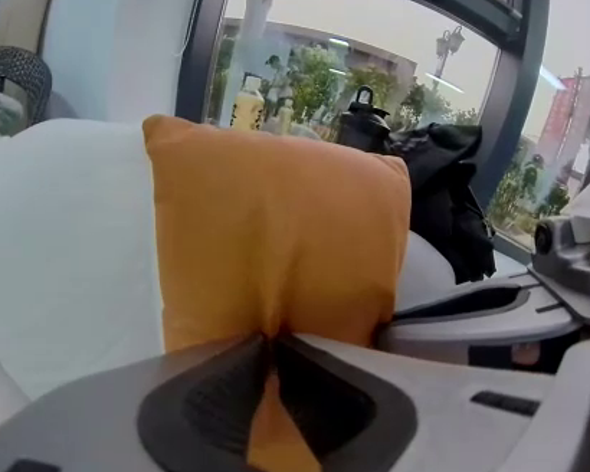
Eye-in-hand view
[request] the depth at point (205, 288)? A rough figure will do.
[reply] 11 cm
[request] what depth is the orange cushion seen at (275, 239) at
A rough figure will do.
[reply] 11 cm
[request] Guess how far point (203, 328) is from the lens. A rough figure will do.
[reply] 11 cm
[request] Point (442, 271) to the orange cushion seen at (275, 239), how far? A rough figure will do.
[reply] 25 cm
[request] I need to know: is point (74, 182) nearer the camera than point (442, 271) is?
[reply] yep
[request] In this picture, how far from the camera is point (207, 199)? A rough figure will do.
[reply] 11 cm
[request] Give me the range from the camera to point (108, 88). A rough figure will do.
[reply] 29 cm
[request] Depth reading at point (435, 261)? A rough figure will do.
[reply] 26 cm
